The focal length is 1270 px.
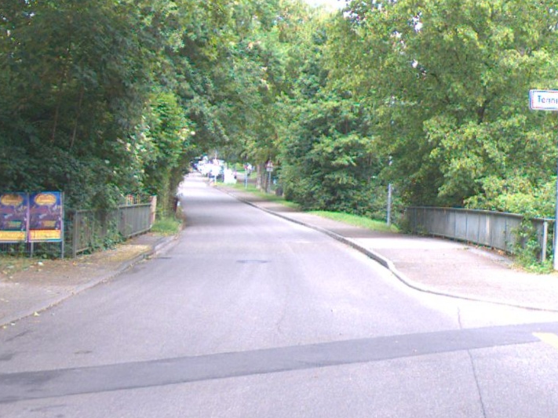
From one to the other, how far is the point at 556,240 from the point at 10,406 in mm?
18068

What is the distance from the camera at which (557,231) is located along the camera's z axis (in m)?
26.2

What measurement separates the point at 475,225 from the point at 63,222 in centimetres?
1237

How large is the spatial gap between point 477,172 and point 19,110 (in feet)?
51.9

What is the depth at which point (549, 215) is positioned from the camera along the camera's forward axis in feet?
86.3

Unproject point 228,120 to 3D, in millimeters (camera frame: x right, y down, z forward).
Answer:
(-2246, -3847, 58439)

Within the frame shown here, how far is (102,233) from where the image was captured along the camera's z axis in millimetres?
31248

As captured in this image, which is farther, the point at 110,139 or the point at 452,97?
the point at 452,97

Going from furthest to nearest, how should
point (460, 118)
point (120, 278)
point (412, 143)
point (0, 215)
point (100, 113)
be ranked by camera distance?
1. point (412, 143)
2. point (460, 118)
3. point (100, 113)
4. point (0, 215)
5. point (120, 278)

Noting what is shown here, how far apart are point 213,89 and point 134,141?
27.5 metres

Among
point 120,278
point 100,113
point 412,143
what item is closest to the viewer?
point 120,278

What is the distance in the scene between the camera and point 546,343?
13.6m

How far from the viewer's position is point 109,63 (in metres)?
27.3

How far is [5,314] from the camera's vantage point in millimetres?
16147

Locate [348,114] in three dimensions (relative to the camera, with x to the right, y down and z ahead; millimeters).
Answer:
(4175, -5386, 76418)

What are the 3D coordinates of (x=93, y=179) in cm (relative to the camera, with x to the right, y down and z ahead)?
(-414, -63, 2927)

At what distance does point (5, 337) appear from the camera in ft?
46.3

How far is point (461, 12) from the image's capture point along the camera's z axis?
38558mm

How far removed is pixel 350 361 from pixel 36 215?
16804 mm

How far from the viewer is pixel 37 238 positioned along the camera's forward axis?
1097 inches

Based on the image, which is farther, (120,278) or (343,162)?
(343,162)

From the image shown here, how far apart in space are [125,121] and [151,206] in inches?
736

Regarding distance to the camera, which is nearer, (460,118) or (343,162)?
(460,118)
